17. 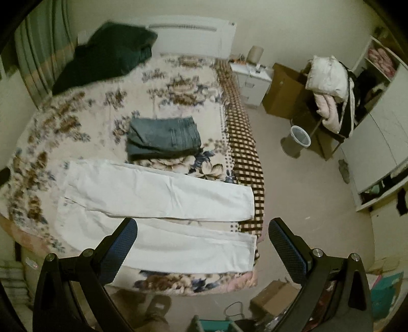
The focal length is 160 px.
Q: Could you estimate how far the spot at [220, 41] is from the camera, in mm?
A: Approximately 1082 millimetres.
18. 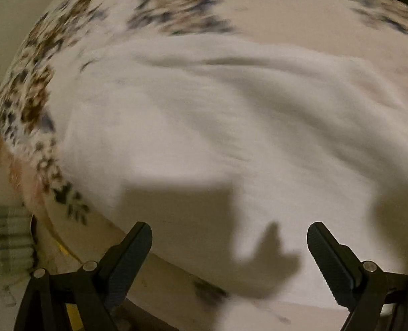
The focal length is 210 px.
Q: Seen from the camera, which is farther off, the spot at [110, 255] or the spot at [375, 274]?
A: The spot at [110, 255].
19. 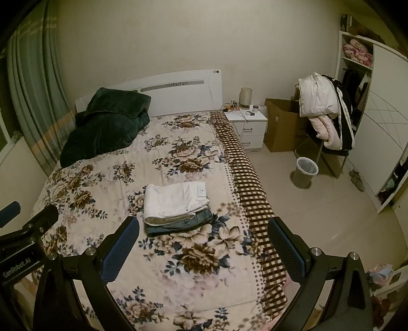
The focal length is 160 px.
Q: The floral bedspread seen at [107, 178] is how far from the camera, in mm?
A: Approximately 866 millimetres.
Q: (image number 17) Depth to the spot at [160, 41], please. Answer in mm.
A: Approximately 1038 millimetres.
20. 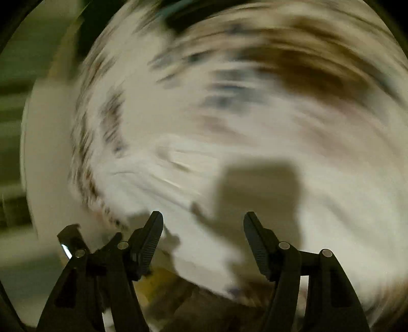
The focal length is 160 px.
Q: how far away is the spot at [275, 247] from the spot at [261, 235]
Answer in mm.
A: Approximately 13 millimetres.
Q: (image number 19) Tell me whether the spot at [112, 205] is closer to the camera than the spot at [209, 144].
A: Yes.
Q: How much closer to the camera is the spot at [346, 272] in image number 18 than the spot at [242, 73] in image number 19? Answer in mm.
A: 1352 millimetres.
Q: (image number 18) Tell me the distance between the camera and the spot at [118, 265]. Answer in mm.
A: Approximately 69 millimetres.
